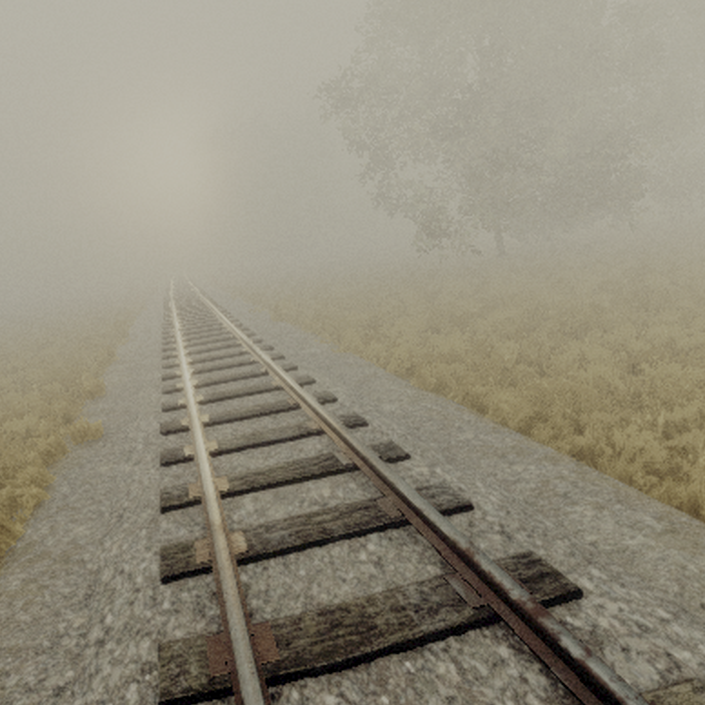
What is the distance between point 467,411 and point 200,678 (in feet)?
18.4

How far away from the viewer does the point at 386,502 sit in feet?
16.5

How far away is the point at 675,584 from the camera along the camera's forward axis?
4.09 metres

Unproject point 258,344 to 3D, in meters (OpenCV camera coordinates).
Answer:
(-2.31, -0.20, 13.85)

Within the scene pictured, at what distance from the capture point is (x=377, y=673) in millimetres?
3249

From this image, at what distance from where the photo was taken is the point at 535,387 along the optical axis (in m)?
8.90

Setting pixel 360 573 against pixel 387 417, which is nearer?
pixel 360 573

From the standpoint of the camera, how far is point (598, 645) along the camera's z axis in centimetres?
337

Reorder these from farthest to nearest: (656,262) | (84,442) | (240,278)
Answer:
(240,278) → (656,262) → (84,442)

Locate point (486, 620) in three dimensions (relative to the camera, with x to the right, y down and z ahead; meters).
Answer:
(0.73, 1.52, 3.55)

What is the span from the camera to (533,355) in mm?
11058

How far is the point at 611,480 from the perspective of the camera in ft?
18.8

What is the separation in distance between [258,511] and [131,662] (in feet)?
6.24

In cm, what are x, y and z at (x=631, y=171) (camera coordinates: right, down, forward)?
(1119, -747, 2553)

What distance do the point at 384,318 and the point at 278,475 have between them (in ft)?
35.5

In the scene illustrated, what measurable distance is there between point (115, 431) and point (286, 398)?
2.71 metres

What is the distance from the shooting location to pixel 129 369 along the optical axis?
530 inches

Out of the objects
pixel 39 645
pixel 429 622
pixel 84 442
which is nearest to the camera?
pixel 429 622

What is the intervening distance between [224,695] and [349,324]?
13.3 metres

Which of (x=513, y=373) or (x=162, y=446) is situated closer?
(x=162, y=446)

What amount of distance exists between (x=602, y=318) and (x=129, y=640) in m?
11.6

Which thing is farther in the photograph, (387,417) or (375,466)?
(387,417)
